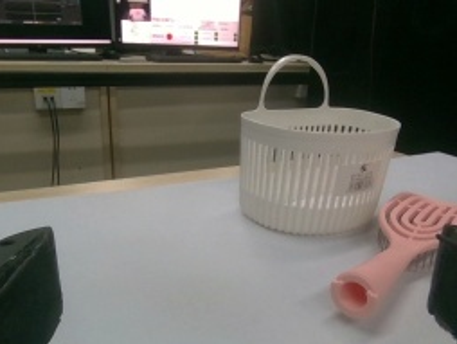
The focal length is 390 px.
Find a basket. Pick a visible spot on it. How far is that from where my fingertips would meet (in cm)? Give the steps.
Where the fingertips would meet: pixel (239, 242), depth ≈ 11.4 cm
Basket: pixel (315, 150), depth ≈ 32.9 cm
Ahead = object depth - fingertip depth = 32.9 - 11.4 = 21.5 cm
Right of the fingertips ≈ 8.3 cm
Down from the fingertips ≈ -6.3 cm
Straight-line distance = sqrt(ahead^2 + right^2 + down^2) = sqrt(21.5^2 + 8.3^2 + (-6.3)^2) = 23.9 cm
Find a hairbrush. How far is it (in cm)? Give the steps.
Position in the image: (412, 218)
Opposite edges: (380, 223), (420, 269)
Apparent size = sqrt((420 - 380)^2 + (269 - 223)^2) = 61 px
Physical size ≈ 4.9 cm
Distance = focal length * physical size / apparent size = 390 * 4.9 / 61 = 31.3 cm
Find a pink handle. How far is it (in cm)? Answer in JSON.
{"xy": [360, 287], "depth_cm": 26.0}
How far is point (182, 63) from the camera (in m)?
1.494
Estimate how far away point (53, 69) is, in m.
1.300
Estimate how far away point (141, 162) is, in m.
1.619
